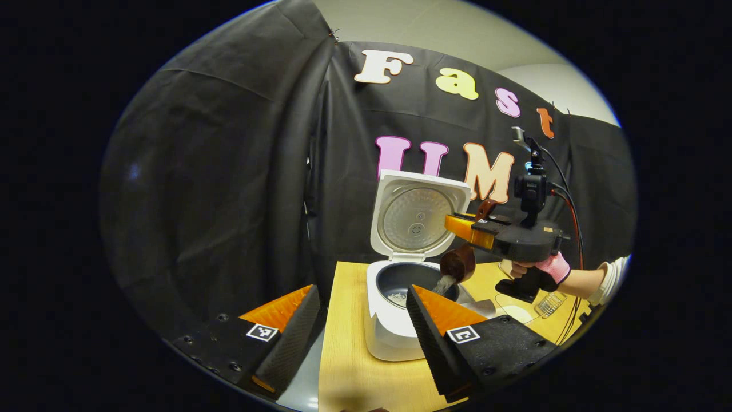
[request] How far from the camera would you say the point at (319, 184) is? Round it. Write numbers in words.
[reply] twenty-eight inches
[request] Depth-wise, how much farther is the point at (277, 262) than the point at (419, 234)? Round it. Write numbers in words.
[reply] five inches
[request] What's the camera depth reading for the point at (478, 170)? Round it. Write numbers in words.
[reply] twenty-eight inches
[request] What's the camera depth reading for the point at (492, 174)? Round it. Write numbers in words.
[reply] twenty-eight inches
